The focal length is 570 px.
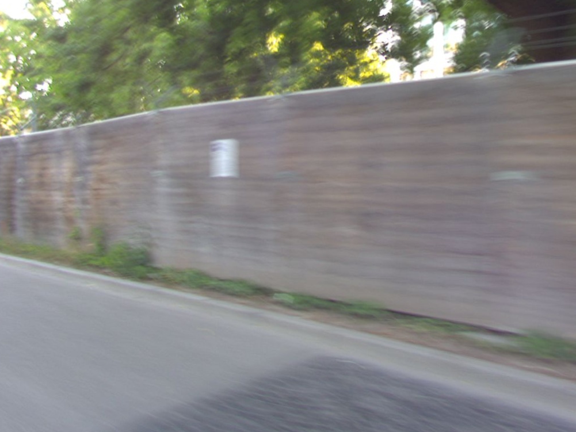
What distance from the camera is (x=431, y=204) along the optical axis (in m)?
4.94

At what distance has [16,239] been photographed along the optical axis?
11.1 metres

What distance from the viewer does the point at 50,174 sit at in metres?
10.2

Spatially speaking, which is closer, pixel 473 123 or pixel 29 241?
pixel 473 123

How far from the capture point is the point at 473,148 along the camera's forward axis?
4.67 m

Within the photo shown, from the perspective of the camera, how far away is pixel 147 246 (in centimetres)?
792

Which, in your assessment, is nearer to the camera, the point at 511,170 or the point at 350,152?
the point at 511,170

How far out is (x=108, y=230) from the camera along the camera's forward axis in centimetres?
876

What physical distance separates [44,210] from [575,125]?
908cm

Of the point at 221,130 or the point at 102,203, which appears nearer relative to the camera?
the point at 221,130

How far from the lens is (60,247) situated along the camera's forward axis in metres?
10.0

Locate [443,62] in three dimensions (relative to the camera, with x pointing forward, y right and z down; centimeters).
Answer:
(1480, 413, -395)

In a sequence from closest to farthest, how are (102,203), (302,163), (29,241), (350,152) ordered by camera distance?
1. (350,152)
2. (302,163)
3. (102,203)
4. (29,241)

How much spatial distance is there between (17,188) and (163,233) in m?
5.05

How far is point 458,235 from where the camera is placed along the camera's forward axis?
189 inches

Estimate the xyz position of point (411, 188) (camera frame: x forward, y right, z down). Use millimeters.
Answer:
(5079, 1099, -238)

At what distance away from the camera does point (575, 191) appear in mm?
4131

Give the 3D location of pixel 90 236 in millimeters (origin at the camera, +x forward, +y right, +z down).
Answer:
(9085, -3066, 298)

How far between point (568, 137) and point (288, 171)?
2784 mm

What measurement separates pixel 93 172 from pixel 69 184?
87 cm

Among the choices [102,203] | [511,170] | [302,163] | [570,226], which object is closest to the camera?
[570,226]

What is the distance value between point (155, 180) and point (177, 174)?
493 millimetres

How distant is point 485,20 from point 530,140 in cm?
96
